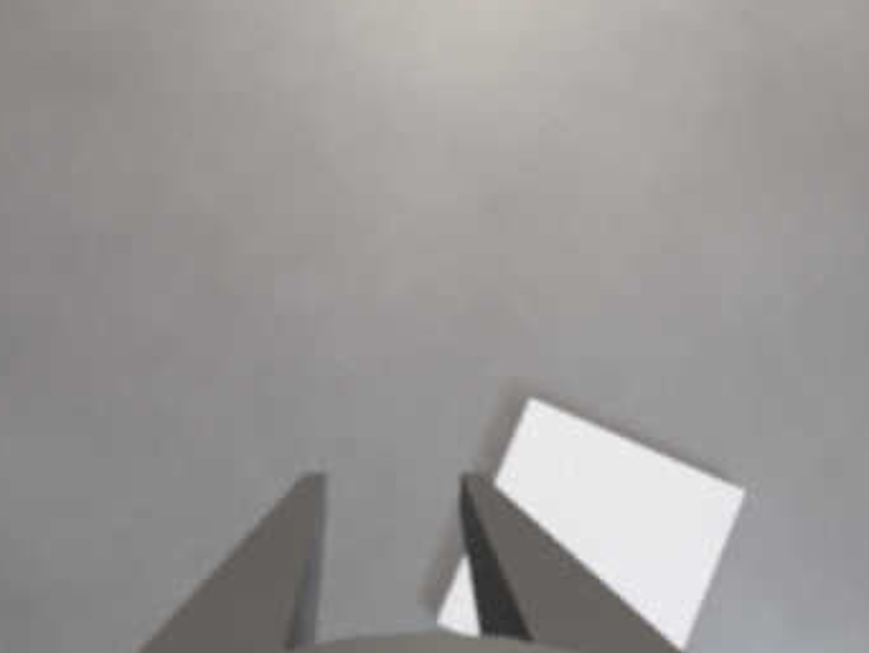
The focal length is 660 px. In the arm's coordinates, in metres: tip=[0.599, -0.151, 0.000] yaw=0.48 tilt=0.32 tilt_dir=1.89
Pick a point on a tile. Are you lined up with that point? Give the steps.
Tile: pixel (611, 517)
Spot straight below the gripper: (373, 440)
Offset right in the picture ≈ 0.084 m
Offset up in the picture ≈ -0.028 m
Picture right, in the arm's axes = (cos(yaw), sin(yaw)) = (cos(0.48), sin(0.48)) = (0.887, 0.462)
Picture up, in the arm's axes = (-sin(yaw), cos(yaw)) = (-0.462, 0.887)
Move = offset right * picture right + offset up * picture up = 0.084 * (0.887, 0.462) + (-0.028) * (-0.462, 0.887) = (0.087, 0.014) m
Target = tip + move = (0.599, -0.151) + (0.087, 0.014) = (0.686, -0.137) m
Distance to move = sqrt(0.087^2 + 0.014^2) = 0.088 m
Lined up (within 0.02 m)? 0.088 >= 0.02, so no
